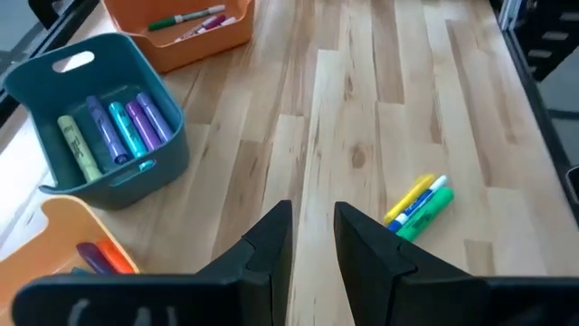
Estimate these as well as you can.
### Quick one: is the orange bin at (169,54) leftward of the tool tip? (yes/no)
Yes

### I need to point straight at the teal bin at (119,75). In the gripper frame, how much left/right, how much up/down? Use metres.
Left by 0.248m, then up by 0.035m

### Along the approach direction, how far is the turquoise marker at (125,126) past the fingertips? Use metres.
0.264m

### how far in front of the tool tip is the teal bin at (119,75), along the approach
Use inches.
12.7in

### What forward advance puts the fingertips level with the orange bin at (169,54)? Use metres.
0.344m

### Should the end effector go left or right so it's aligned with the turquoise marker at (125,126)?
Left

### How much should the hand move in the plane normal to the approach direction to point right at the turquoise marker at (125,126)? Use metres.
Left by 0.220m, then down by 0.023m

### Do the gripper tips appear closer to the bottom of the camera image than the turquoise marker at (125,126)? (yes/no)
Yes

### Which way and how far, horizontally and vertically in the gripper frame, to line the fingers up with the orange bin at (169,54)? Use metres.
Left by 0.183m, then up by 0.062m

